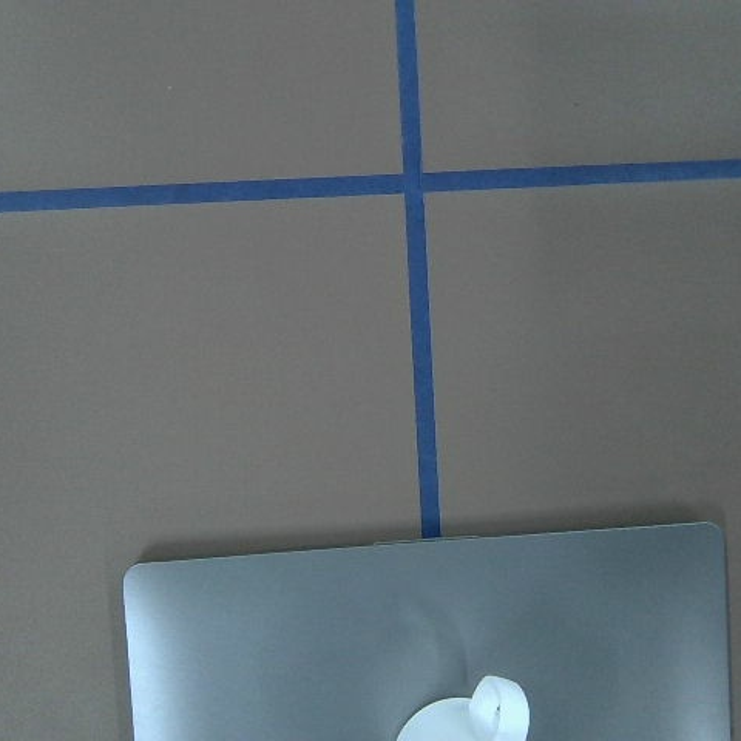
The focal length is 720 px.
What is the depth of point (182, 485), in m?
0.37
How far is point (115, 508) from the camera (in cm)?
36.8
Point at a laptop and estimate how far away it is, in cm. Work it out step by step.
Position in the image: (307, 644)
Edge pixels: (128, 648), (726, 631)
Span in the image = sqrt((726 - 128)^2 + (648 - 631)^2) = 598 px
Actual span ≈ 30.7 cm
Distance = focal length * actual span / span in the image = 720 * 30.7 / 598 = 37.0 cm
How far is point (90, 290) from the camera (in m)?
0.36
